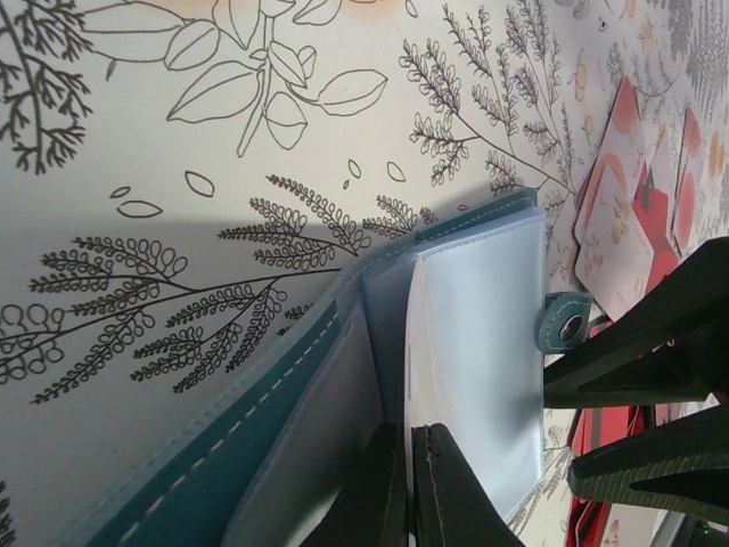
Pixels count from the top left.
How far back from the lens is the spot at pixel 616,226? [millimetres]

220 millimetres

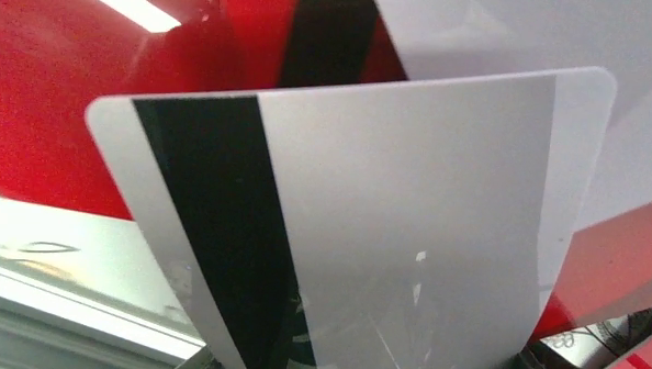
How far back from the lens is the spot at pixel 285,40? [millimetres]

61 millimetres

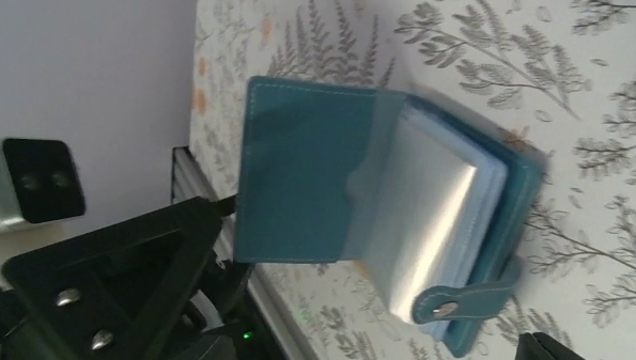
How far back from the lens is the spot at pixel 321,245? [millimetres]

245 millimetres

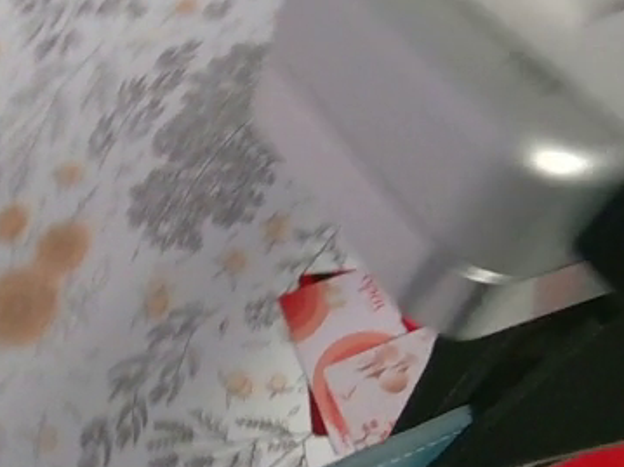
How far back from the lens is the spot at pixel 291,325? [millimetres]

382 millimetres

